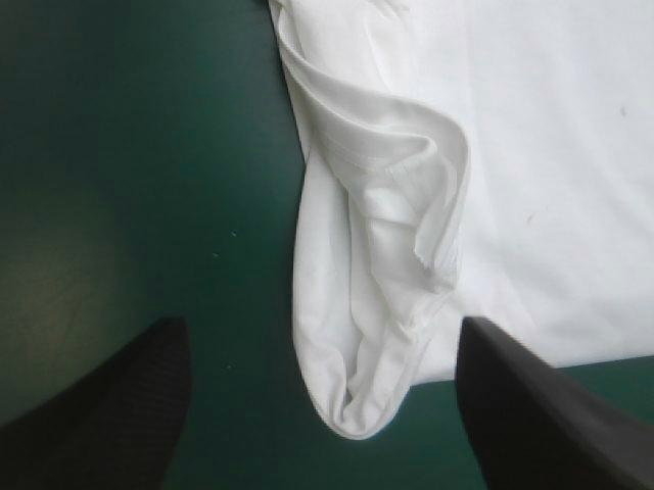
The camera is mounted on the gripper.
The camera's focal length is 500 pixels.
Estimate how far from the lens point (614, 365) is. Report lengths in centimetres.
Answer:
26 centimetres.
Distance from point (519, 111) to the shirt at (379, 305)? Report lengths in centimetres.
Answer:
12 centimetres.
Which one is less deep in the scene, the shirt at (379, 305) or point (98, 458)?
Answer:
Point (98, 458).
How far back from the lens is point (29, 323)? Report lengths in centimetres.
Answer:
24 centimetres.
between point (169, 178) and point (608, 408) which is further from camera
Answer:
Point (169, 178).
